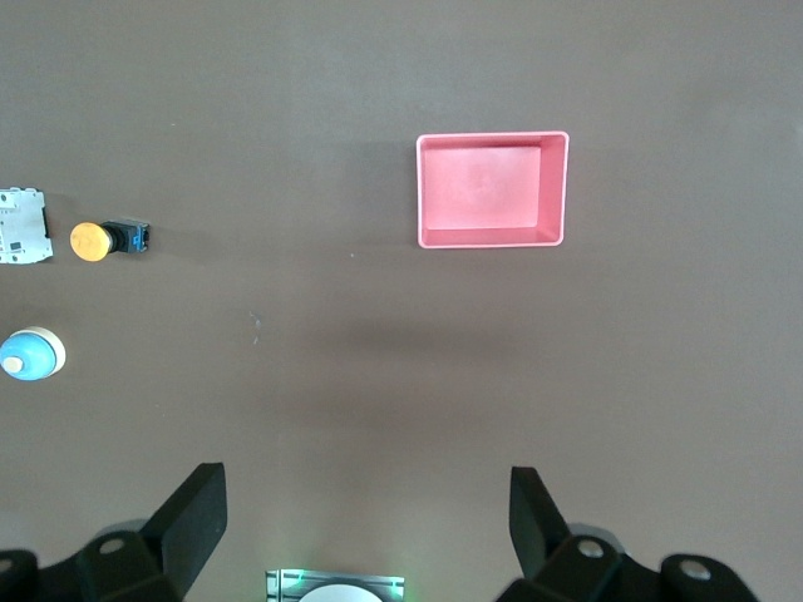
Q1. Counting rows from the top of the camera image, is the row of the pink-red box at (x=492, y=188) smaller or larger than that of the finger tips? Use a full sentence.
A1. The row number is smaller for the pink-red box at (x=492, y=188).

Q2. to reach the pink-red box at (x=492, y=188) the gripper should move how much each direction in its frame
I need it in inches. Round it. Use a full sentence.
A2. My fingers reach the pink-red box at (x=492, y=188) once I move 4 inches to the right, 6 inches up and 15 inches forward.

